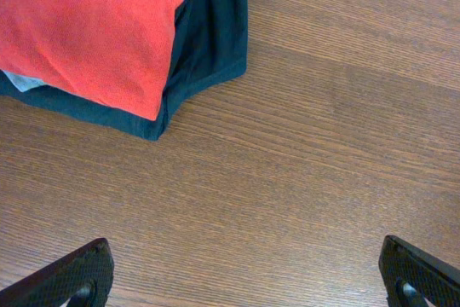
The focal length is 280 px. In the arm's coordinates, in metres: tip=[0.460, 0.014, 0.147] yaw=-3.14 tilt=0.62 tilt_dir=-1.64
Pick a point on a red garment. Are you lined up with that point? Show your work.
Red garment: at (91, 45)
Going straight down, the gripper lands at: (238, 218)
Gap right in the image ≈ -0.090 m
Gap up in the image ≈ 0.105 m
Image right, in the arm's axes = (cos(yaw), sin(yaw)) = (cos(-3.14), sin(-3.14)) = (-1.000, -0.002)
Image up, in the arm's axes = (-sin(yaw), cos(yaw)) = (0.002, -1.000)
Move = gap right × image right + gap up × image up = -0.090 × (-1.000, -0.002) + 0.105 × (0.002, -1.000) = (0.090, -0.105) m
New position = tip + move = (0.460, 0.014) + (0.090, -0.105) = (0.550, -0.091) m
Distance to move = √(0.090² + (-0.105)²) = 0.138 m
Lined up (within 0.02 m)? 0.138 ≥ 0.02, so no
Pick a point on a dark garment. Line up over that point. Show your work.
Dark garment: at (210, 38)
Going straight down, the gripper lands at: (238, 218)
Gap right in the image ≈ -0.029 m
Gap up in the image ≈ 0.162 m
Image right, in the arm's axes = (cos(yaw), sin(yaw)) = (cos(-3.14), sin(-3.14)) = (-1.000, -0.002)
Image up, in the arm's axes = (-sin(yaw), cos(yaw)) = (0.002, -1.000)
Move = gap right × image right + gap up × image up = -0.029 × (-1.000, -0.002) + 0.162 × (0.002, -1.000) = (0.029, -0.162) m
New position = tip + move = (0.460, 0.014) + (0.029, -0.162) = (0.489, -0.148) m
Distance to move = √(0.029² + (-0.162)²) = 0.165 m
Lined up before moving (within 0.02 m)? 0.165 ≥ 0.02, so no
